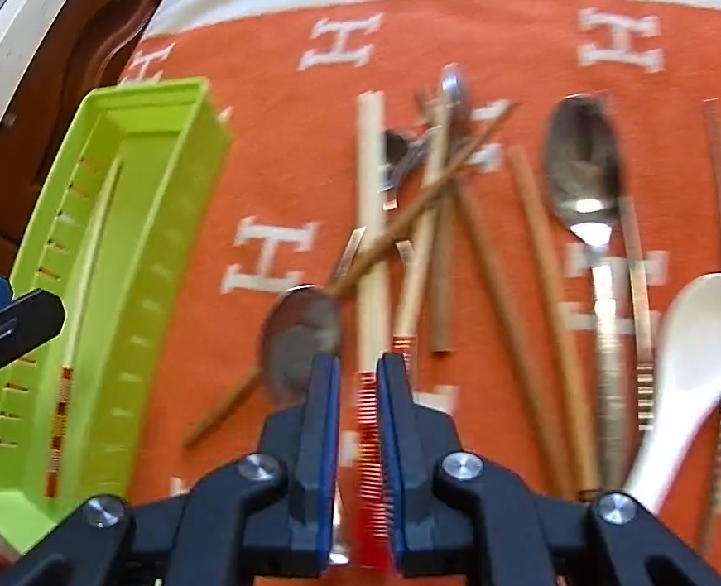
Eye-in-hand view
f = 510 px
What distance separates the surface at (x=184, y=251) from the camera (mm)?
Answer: 275 mm, roughly.
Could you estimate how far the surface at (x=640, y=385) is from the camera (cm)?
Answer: The camera is 18.8 cm from the surface at (x=640, y=385).
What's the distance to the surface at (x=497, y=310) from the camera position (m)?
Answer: Its depth is about 0.218 m.
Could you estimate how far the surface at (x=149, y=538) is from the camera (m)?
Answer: 0.069 m, roughly.
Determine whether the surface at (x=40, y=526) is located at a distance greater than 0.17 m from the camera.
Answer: yep
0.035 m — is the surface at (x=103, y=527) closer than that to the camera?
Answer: nope
